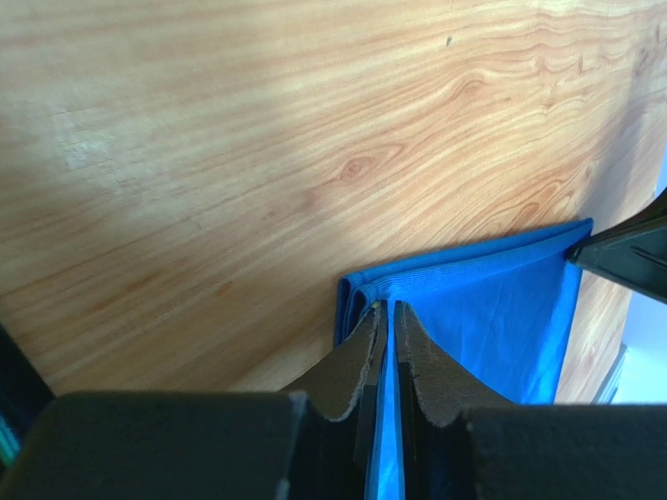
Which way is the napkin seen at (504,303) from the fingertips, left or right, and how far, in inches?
right 2.4
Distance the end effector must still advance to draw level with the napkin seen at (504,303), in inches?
2.2
